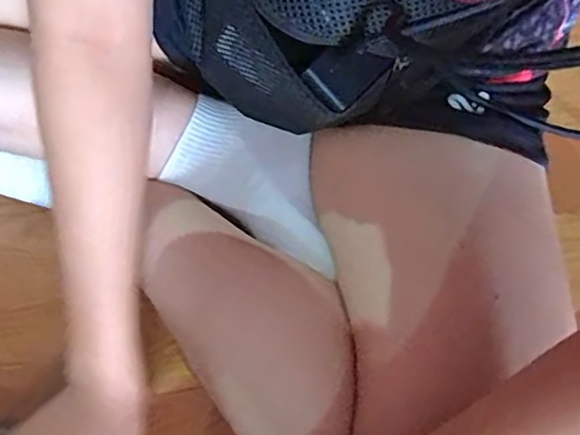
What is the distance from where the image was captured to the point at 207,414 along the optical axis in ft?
1.350

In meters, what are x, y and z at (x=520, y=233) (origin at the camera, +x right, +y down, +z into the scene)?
(0.132, 0.009, 0.374)

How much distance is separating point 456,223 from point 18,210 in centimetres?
33.8

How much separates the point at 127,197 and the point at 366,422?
17.6 cm

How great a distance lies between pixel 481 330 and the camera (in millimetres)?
324

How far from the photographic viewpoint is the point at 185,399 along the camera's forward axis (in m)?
0.412

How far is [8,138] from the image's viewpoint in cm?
39.8

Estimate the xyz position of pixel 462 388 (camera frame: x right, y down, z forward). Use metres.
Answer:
(0.081, 0.083, 0.309)

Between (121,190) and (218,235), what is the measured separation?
0.323 ft

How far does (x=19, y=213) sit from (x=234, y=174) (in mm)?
188

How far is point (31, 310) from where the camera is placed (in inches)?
17.14

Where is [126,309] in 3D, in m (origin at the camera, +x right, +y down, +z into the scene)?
(-0.098, 0.054, 0.344)

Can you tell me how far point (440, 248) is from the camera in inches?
13.80

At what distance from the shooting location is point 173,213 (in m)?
0.416

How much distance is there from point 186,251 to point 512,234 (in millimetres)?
203

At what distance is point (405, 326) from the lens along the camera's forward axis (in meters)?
0.327

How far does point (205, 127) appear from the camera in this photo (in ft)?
1.415
